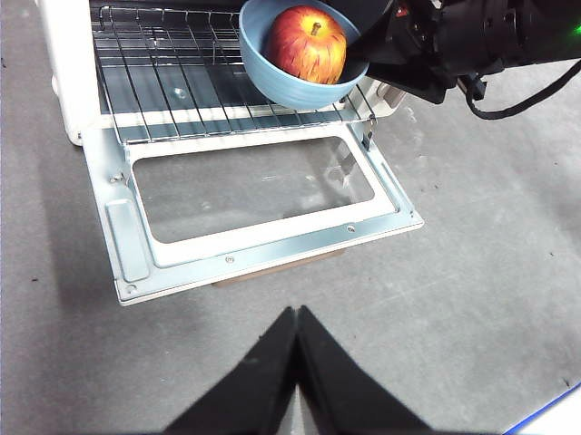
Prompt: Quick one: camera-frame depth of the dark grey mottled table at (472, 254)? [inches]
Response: 19.0 in

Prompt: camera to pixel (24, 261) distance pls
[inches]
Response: 12.8 in

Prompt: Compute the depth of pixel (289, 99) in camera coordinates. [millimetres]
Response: 358 mm

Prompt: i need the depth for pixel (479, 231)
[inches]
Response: 20.0 in

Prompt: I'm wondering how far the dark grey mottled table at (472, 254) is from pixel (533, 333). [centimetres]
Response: 10.3 cm

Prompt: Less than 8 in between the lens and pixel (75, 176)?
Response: No

